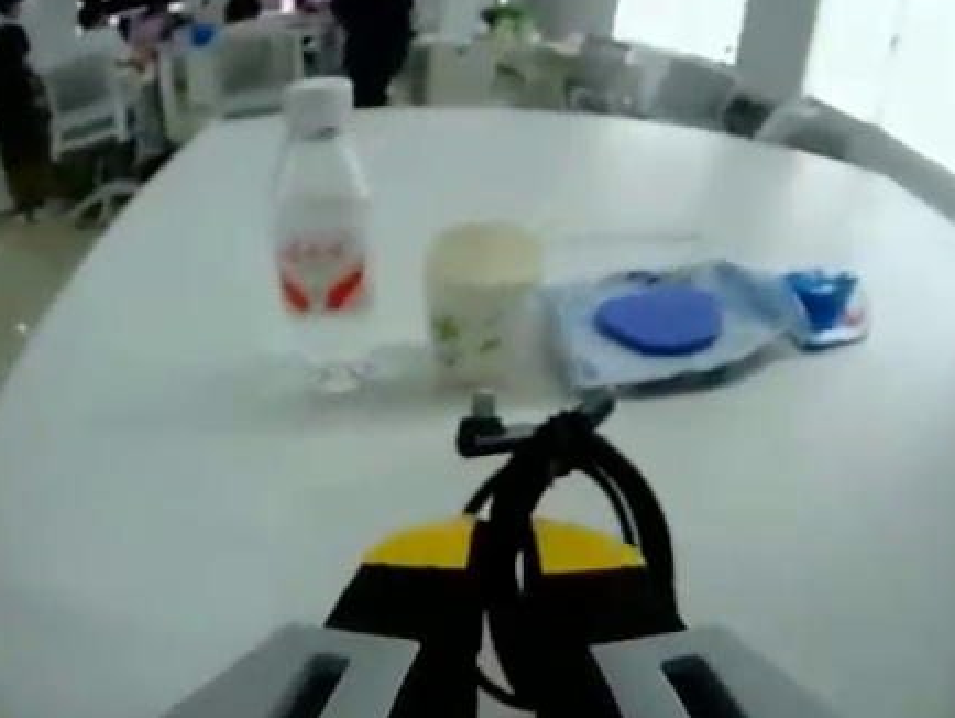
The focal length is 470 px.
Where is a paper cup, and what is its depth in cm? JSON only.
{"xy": [483, 265], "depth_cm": 25.8}
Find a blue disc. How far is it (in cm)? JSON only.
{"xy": [667, 320], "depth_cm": 34.1}
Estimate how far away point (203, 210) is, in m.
0.46
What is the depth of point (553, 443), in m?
0.13
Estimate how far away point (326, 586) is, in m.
0.17
